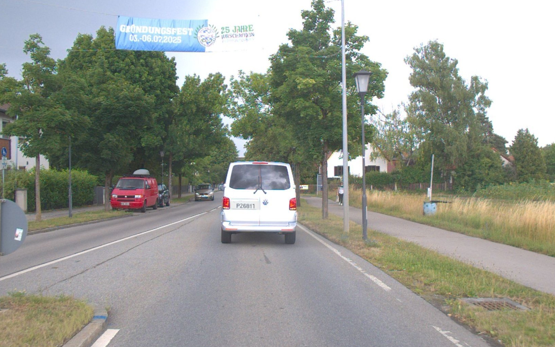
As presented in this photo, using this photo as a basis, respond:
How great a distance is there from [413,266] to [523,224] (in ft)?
22.6

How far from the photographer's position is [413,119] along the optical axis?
208ft

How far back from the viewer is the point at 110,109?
81.5 feet

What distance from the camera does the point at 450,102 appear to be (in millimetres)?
64093

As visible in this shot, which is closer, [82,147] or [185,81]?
[82,147]

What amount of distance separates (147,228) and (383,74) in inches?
409

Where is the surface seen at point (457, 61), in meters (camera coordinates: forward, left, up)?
(66.03, -21.43, 12.74)

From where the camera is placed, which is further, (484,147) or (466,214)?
(484,147)

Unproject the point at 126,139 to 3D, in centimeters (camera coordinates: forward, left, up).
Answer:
(2645, 727, 155)

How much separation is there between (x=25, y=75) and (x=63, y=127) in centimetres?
274

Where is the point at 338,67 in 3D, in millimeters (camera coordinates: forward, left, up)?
(20558, -2278, 3747)

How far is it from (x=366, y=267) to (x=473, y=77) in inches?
2295

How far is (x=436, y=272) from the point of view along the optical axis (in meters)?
9.01

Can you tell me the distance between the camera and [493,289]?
786cm

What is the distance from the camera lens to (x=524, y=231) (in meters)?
15.3

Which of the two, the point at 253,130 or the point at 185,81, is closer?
the point at 253,130

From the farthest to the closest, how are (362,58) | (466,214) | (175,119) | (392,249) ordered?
(175,119)
(362,58)
(466,214)
(392,249)

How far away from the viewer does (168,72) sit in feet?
146

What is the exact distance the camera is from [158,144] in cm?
4453

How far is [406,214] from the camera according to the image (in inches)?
1004

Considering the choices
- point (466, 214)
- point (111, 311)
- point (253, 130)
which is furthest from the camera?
point (253, 130)

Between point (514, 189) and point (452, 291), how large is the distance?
48435 mm

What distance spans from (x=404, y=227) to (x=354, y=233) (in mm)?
4498
